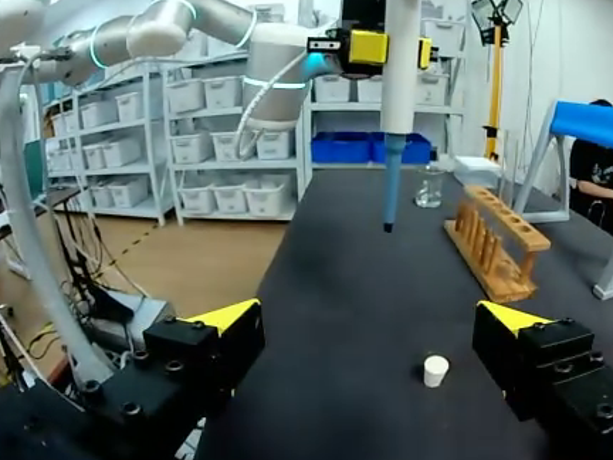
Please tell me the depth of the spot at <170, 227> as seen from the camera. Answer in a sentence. The distance from the camera to the spot at <170, 227> is 8.3 ft.
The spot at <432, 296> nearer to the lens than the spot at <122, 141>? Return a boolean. true
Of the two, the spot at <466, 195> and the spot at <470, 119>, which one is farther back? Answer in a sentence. Checking the spot at <466, 195> against the spot at <470, 119>, the farther from the camera turns out to be the spot at <470, 119>.
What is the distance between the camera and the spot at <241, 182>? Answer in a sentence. The spot at <241, 182> sits 8.1 ft from the camera.
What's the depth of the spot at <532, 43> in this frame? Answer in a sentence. The z-distance from the camera to the spot at <532, 43> is 5.9 ft.
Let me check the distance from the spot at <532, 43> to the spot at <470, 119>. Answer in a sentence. A string stretched from the spot at <532, 43> to the spot at <470, 119> would measure 3.6 ft.
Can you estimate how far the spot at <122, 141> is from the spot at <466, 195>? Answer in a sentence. The distance separating the spot at <466, 195> and the spot at <122, 141> is roughly 9.8 ft.
